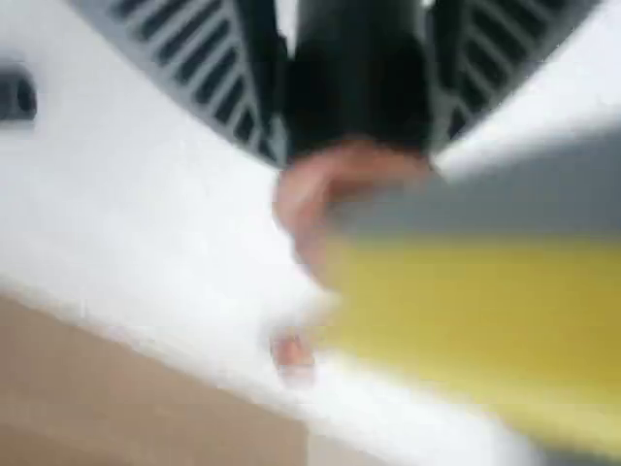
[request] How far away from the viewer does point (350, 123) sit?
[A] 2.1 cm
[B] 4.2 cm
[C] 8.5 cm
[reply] C
